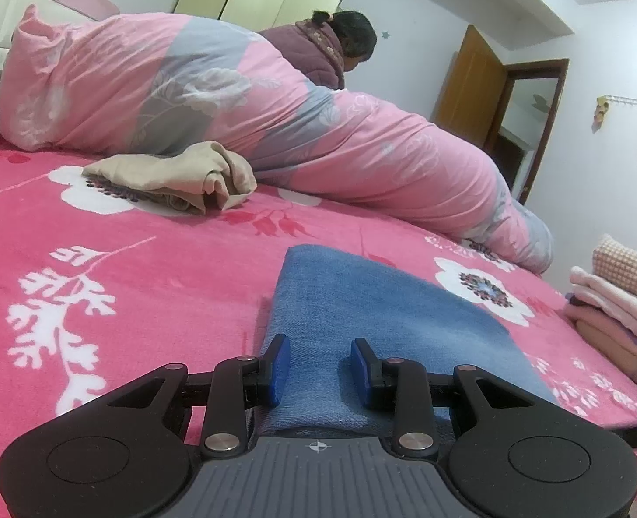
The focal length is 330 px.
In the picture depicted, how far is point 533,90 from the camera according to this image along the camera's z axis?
2.173 metres

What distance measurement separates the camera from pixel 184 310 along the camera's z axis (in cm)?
20.2

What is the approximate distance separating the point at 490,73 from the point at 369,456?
3108mm

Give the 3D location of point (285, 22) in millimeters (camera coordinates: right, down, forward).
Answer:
(-217, -1543, 1729)

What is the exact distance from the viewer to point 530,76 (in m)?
2.135

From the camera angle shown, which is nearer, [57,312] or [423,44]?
[57,312]

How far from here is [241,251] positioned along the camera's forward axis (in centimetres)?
33.6

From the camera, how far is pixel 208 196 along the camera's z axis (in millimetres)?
420

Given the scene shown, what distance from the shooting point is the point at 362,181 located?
0.674 meters

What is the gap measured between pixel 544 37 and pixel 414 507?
131.87 inches

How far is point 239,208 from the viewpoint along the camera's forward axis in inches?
18.68

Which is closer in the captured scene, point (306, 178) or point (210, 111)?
point (210, 111)

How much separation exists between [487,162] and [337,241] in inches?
23.94

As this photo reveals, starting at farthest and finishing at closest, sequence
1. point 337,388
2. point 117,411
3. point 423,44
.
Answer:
1. point 423,44
2. point 337,388
3. point 117,411

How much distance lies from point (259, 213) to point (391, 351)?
0.365 metres

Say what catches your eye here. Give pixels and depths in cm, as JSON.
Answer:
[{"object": "folded blue cloth", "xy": [375, 315], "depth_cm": 18.6}, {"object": "person", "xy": [331, 44], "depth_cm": 83.0}, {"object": "pink flowered bed cover", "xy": [152, 262], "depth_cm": 24.6}]

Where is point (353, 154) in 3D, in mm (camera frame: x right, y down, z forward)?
(69, -208, 630)

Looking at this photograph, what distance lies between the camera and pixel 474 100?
2.284 meters
